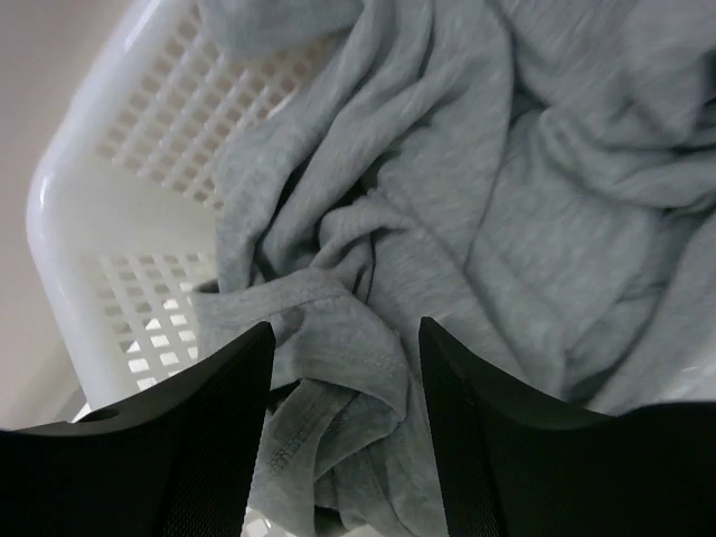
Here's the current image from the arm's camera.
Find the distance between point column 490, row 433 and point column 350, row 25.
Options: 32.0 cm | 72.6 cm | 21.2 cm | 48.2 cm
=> 21.2 cm
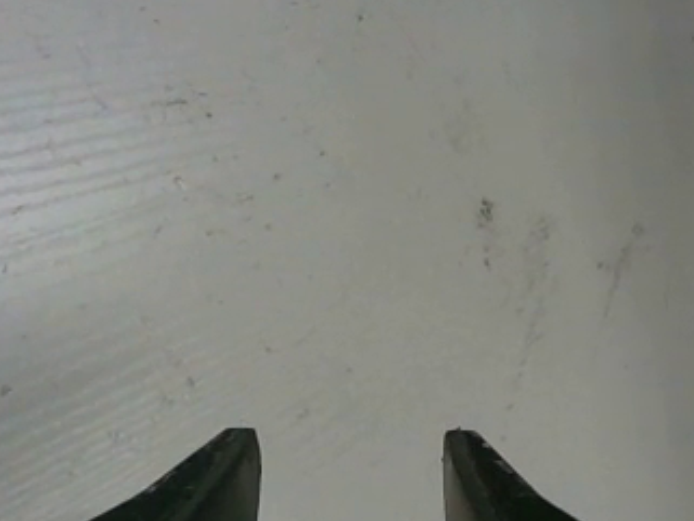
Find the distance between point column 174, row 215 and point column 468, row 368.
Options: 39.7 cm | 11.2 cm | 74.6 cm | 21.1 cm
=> 11.2 cm
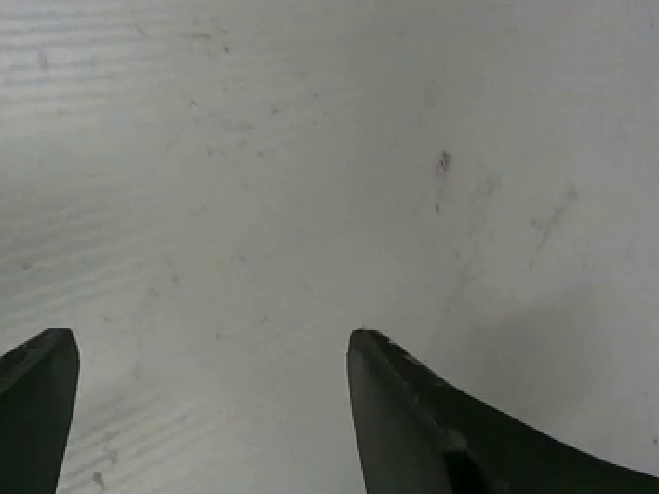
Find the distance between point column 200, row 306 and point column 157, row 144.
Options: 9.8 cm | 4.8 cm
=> 4.8 cm
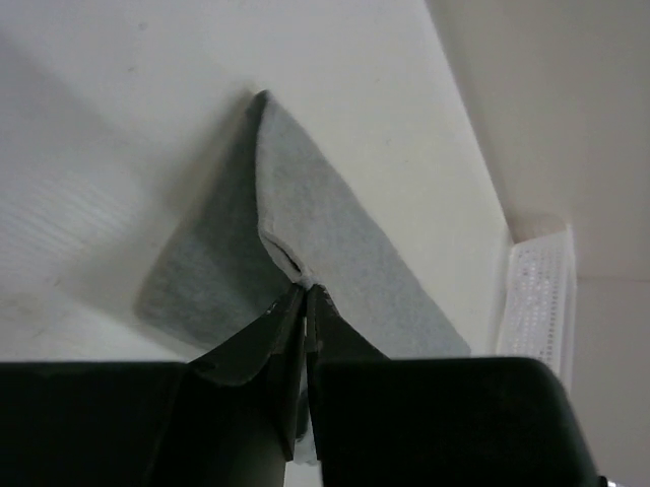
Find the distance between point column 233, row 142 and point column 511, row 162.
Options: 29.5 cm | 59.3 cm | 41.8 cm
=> 59.3 cm
